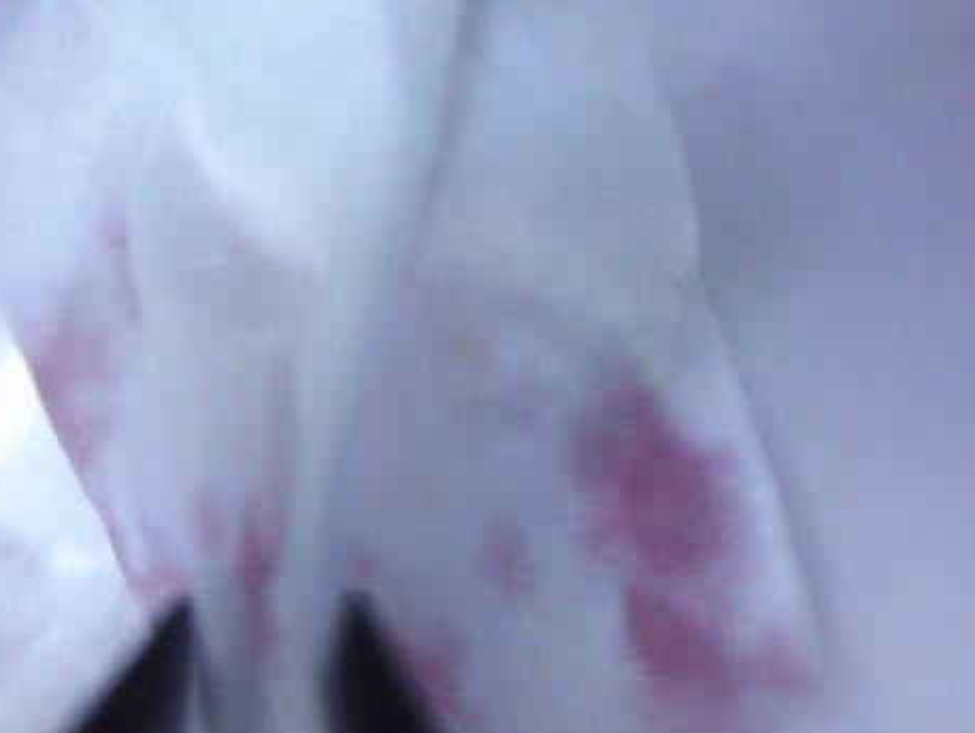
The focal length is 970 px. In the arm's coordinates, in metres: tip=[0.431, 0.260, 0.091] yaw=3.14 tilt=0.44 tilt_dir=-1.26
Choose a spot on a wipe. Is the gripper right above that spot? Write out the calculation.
Wipe: pixel (369, 258)
Going straight down, the gripper lands at: (358, 429)
Offset right in the image ≈ 0.001 m
Offset up in the image ≈ 0.027 m
Image right, in the arm's axes = (cos(yaw), sin(yaw)) = (cos(3.14), sin(3.14)) = (-1.000, 0.002)
Image up, in the arm's axes = (-sin(yaw), cos(yaw)) = (-0.002, -1.000)
Move = offset right × image right + offset up × image up = 0.001 × (-1.000, 0.002) + 0.027 × (-0.002, -1.000) = (-0.001, -0.027) m
Goal = tip + move = (0.431, 0.260) + (-0.001, -0.027) = (0.430, 0.233) m
Length of the move = √((-0.001)² + (-0.027)²) = 0.027 m
Lined up (within 0.02 m)? 0.027 ≥ 0.02, so no
